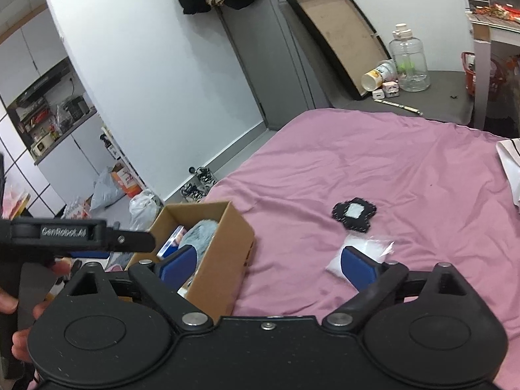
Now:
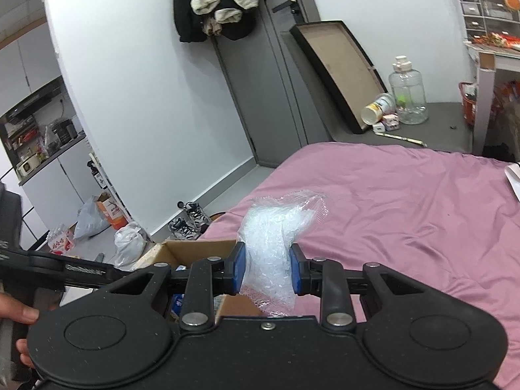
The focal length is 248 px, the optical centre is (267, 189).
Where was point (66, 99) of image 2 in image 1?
[75, 78]
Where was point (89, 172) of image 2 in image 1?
[102, 145]
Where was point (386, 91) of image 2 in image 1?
[389, 57]
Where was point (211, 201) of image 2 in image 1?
[222, 165]
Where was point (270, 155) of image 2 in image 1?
[279, 120]
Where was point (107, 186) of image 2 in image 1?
[120, 156]
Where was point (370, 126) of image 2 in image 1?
[370, 93]
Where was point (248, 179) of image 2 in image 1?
[258, 143]
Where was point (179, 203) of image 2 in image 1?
[191, 168]
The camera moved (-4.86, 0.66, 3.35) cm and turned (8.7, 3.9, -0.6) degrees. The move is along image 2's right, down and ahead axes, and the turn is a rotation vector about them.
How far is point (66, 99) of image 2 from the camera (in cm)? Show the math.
In image 1: (75, 78)
Lens distortion: too large to triangulate
Estimated depth ~ 191.3 cm
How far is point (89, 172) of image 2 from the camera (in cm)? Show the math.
In image 1: (102, 145)
Lens distortion: too large to triangulate
Estimated depth ~ 192.4 cm
